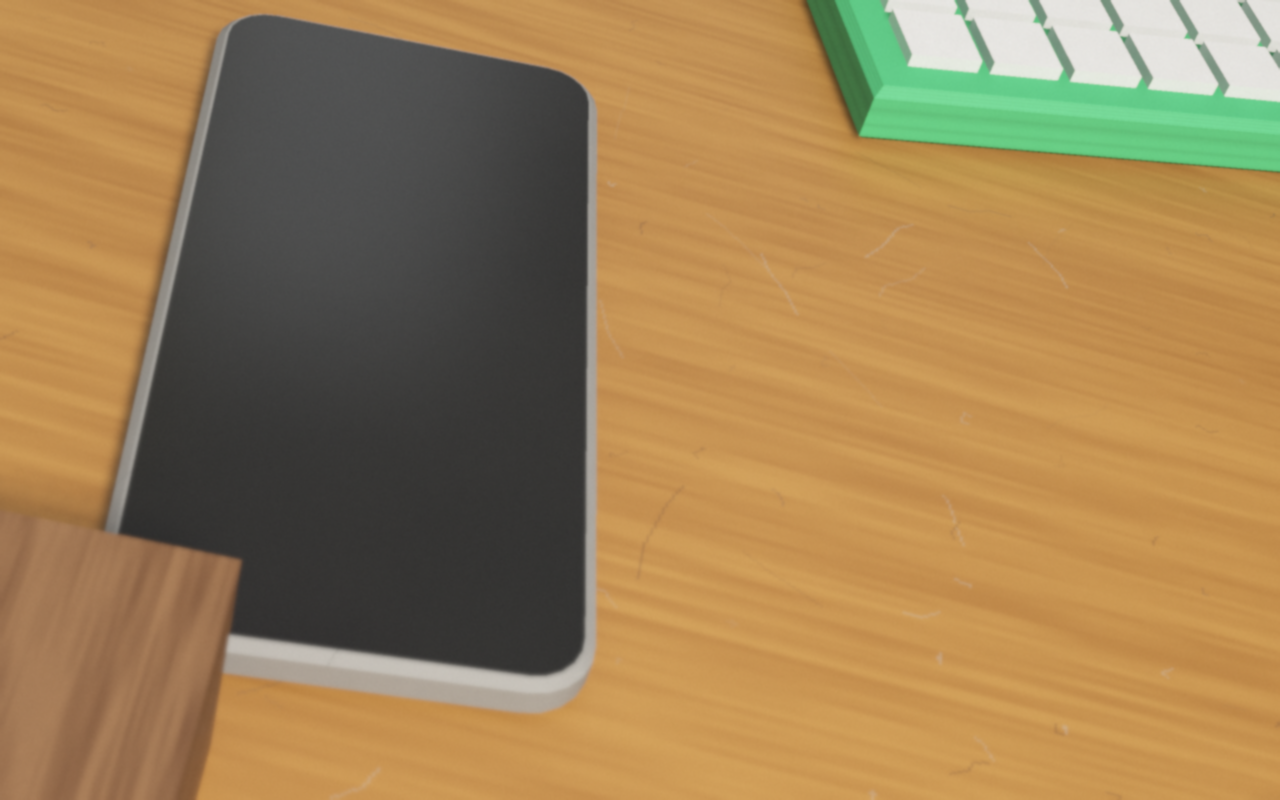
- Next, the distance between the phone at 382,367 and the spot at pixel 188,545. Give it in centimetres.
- 5.0cm
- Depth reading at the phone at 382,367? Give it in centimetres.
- 33.3cm
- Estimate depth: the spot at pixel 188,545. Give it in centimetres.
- 29.7cm
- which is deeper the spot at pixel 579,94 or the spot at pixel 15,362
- the spot at pixel 579,94
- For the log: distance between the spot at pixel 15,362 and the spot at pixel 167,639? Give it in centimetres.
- 9.7cm
